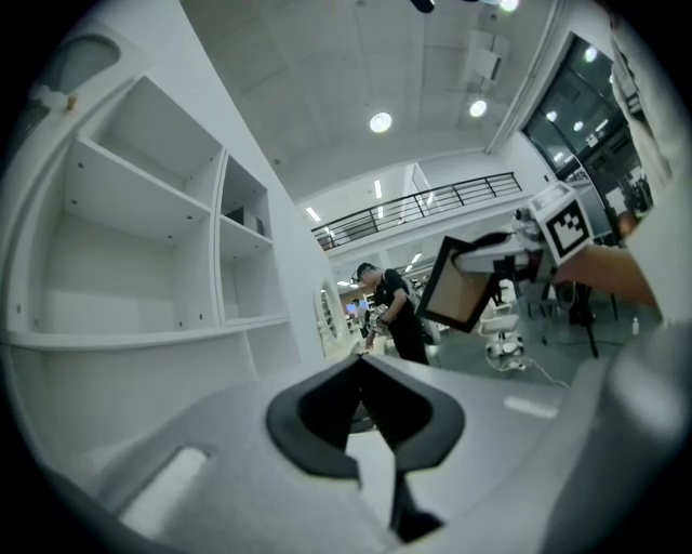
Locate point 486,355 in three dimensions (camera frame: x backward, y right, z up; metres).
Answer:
(-2.064, 2.186, -1.275)

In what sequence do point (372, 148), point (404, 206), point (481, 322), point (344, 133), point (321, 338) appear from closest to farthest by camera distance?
point (321, 338) → point (481, 322) → point (344, 133) → point (372, 148) → point (404, 206)

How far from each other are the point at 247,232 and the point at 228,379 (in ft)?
1.774

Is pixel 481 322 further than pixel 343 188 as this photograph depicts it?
No

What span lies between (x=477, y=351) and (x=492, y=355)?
461 mm

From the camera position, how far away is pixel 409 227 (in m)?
3.760

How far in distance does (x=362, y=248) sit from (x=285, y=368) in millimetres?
3542

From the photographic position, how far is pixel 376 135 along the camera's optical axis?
323.5cm

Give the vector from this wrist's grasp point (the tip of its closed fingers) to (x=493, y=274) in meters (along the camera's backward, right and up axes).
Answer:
(-0.096, 0.212, 0.058)

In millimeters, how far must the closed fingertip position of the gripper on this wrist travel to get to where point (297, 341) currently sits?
566

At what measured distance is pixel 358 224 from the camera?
4.500m

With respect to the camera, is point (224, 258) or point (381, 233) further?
point (381, 233)

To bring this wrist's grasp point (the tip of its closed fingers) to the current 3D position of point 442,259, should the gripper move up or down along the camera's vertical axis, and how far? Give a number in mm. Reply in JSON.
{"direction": "up", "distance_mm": 81}

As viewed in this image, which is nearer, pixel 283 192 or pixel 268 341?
pixel 268 341

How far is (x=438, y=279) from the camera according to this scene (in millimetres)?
249

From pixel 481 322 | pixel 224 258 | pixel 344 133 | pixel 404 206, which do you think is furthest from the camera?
pixel 404 206

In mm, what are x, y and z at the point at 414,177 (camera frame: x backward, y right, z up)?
(-4564, 2011, 3171)

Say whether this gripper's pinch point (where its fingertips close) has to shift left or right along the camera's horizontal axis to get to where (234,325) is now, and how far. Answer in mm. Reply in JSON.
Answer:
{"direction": "left", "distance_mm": 299}

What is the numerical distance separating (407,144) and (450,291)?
16.255ft

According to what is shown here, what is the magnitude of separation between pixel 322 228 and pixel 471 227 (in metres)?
4.215

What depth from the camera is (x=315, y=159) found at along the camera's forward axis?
3531mm

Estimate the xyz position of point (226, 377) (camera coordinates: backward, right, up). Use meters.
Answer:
(-0.455, -0.456, -0.365)

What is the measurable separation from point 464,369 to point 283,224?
10.130ft

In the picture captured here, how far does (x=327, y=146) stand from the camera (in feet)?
10.863

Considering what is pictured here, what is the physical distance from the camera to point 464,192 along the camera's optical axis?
3.888 meters

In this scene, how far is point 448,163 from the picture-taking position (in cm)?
409.8

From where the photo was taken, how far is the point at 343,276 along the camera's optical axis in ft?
15.469
